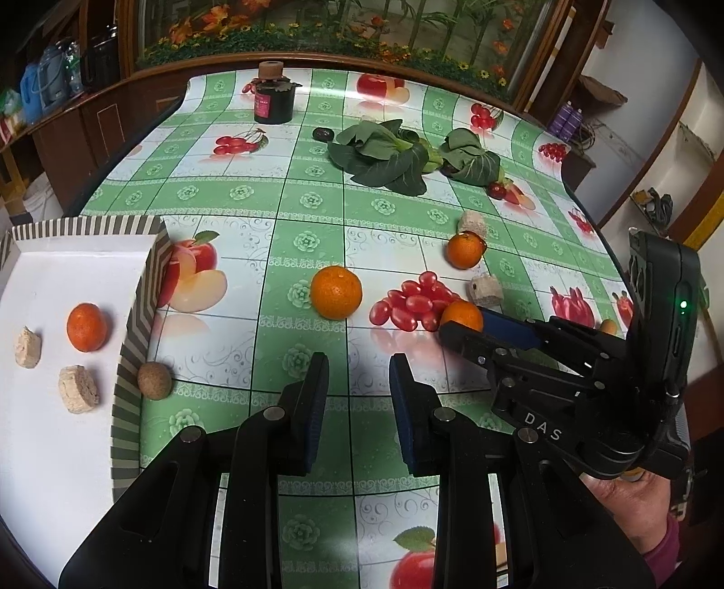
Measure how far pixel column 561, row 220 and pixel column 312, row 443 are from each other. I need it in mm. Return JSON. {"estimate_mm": 493}
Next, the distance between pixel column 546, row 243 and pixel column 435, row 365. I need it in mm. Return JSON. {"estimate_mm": 263}
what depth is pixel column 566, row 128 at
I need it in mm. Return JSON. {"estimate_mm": 939}
